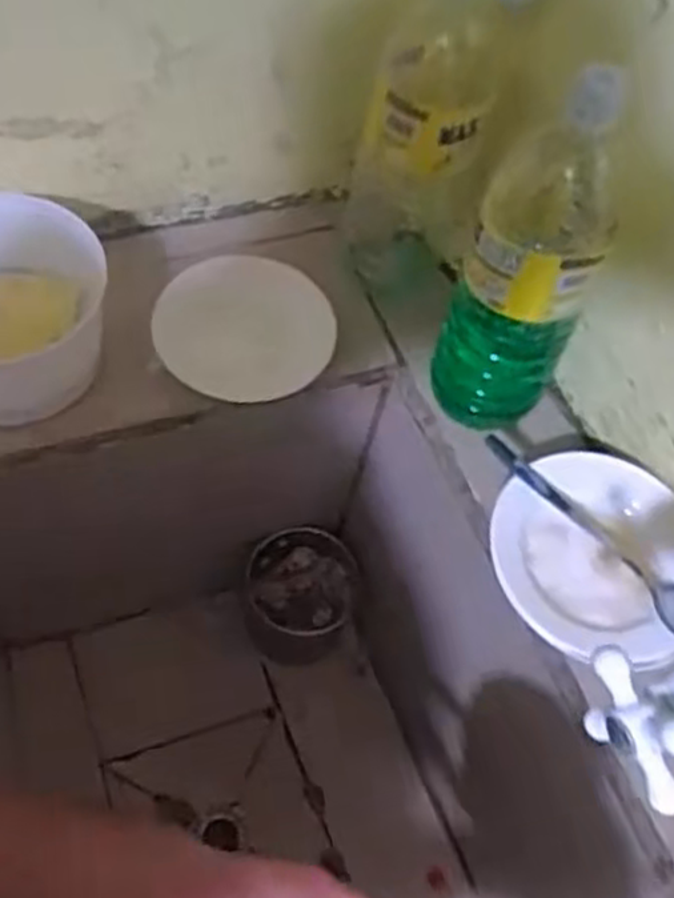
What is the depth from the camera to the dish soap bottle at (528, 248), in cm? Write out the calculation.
Opposite edges: (598, 63), (475, 431)
Actual size across the view: about 26.6 cm
Size in pixels = sqrt((598 - 475)^2 + (431 - 63)^2) = 388 px
Focal length: about 910 px
Distance from the camera = focal length * actual size / size in pixels = 910 * 26.6 / 388 = 62.4 cm
